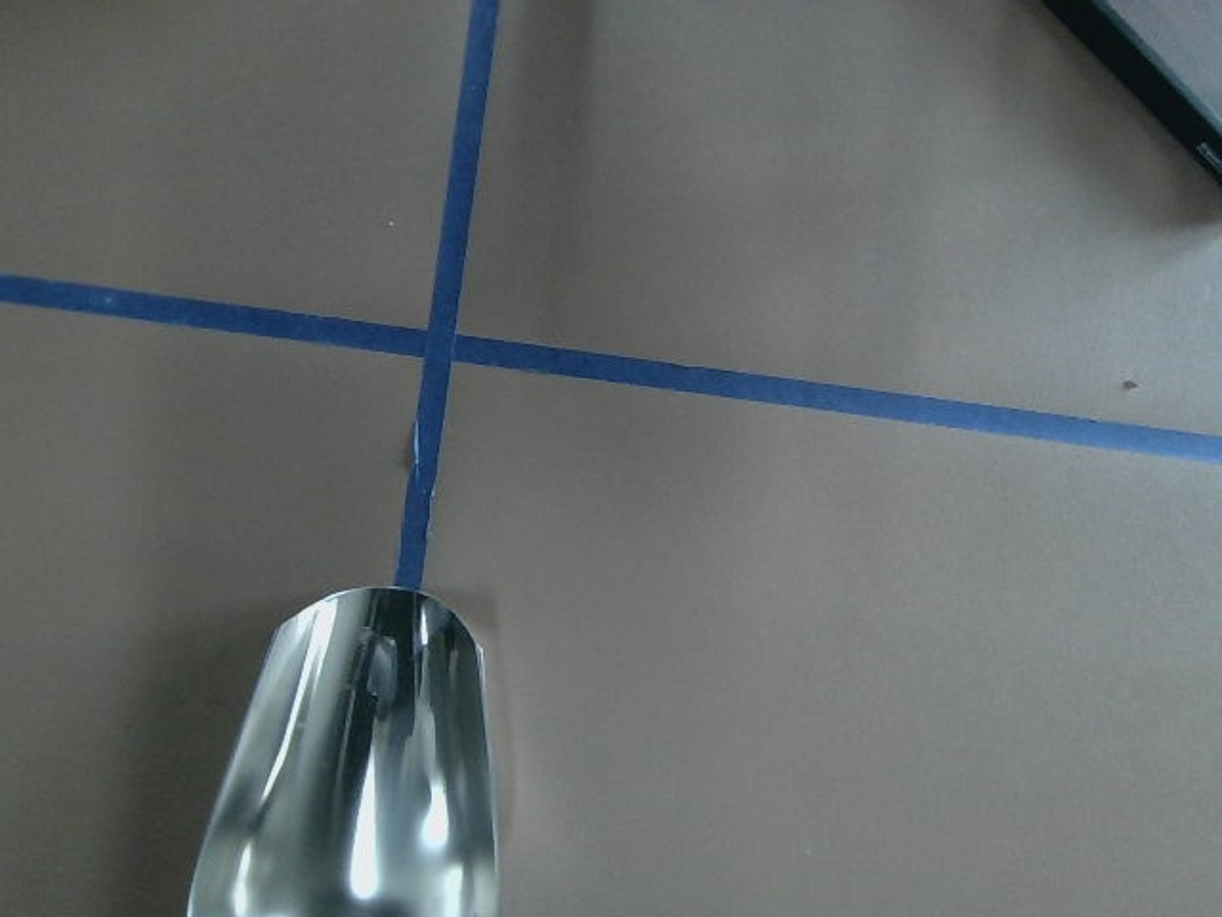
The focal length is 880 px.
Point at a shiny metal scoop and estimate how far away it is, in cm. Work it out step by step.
Position in the image: (354, 810)
Opposite edges: (235, 752), (487, 752)
Size in pixels = 487 − 235 = 252 px
True size ≈ 8.4 cm
Distance = focal length × true size / size in pixels = 880 × 8.4 / 252 = 29.3 cm
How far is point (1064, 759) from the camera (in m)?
0.336
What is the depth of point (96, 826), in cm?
31.6
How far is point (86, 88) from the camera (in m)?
0.315
